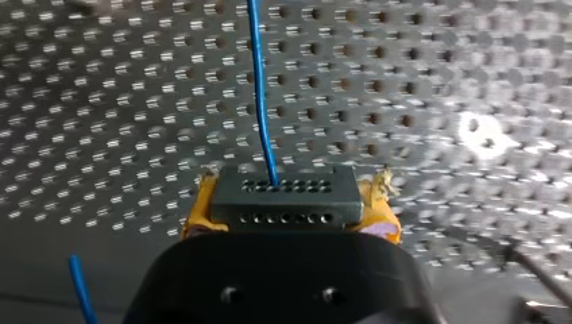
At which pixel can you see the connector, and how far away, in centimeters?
(283, 193), 11.4 centimeters

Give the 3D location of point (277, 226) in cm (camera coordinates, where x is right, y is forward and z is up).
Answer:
(-0.2, 11.3, -1.7)

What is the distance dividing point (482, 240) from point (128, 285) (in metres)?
0.254

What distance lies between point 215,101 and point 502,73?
0.588 ft

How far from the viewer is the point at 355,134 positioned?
263 mm

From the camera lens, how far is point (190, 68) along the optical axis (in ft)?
0.871

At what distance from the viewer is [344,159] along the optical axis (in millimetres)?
266

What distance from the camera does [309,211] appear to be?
4.34 inches

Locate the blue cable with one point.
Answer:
(261, 87)

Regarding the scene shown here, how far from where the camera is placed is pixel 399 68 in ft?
0.819

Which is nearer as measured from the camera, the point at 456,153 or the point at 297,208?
the point at 297,208

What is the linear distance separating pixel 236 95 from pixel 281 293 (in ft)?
0.684

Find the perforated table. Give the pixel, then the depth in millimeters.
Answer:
[101, 101], 277 millimeters

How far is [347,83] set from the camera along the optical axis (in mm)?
256

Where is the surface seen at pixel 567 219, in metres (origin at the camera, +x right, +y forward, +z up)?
(0.179, 0.256, -0.033)

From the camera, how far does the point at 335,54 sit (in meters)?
0.253

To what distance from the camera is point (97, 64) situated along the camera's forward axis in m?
0.272

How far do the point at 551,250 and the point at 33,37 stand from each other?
37.0 cm

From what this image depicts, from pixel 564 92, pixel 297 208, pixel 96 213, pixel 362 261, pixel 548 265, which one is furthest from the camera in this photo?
pixel 96 213

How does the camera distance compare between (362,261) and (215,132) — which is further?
(215,132)
